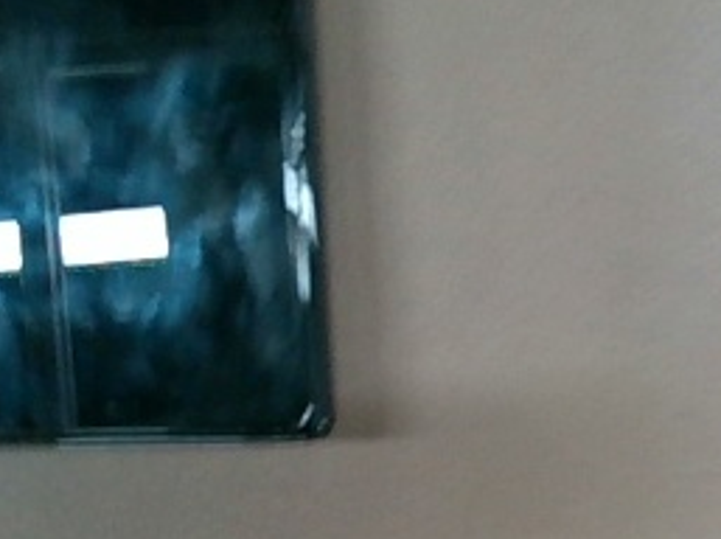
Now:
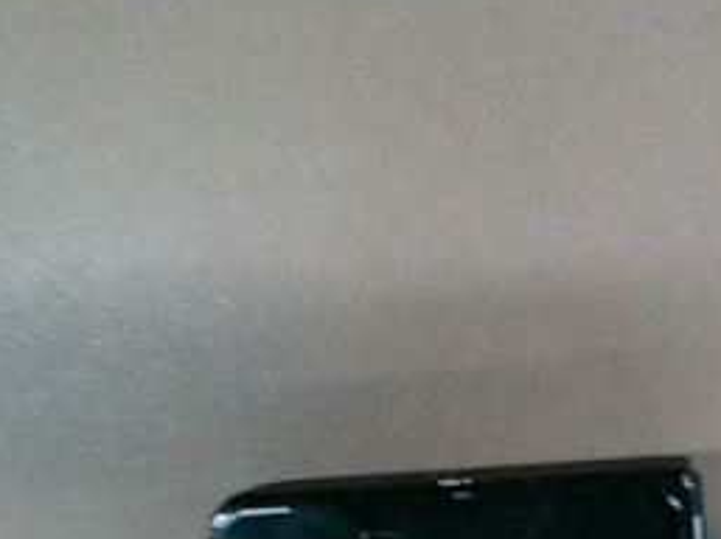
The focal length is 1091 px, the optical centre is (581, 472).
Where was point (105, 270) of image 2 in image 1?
out of view
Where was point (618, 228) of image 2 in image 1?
out of view
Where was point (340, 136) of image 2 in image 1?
out of view
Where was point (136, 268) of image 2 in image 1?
out of view
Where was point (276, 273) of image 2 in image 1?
out of view
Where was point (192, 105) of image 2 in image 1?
out of view
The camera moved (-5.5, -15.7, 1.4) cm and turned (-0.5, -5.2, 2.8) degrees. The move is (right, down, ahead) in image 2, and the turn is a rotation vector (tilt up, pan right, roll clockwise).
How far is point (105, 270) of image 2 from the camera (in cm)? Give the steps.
In image 1: out of view, so can't triangulate
Depth ≈ 16.0 cm
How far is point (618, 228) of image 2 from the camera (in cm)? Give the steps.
In image 1: out of view, so can't triangulate
Depth ≈ 15.4 cm
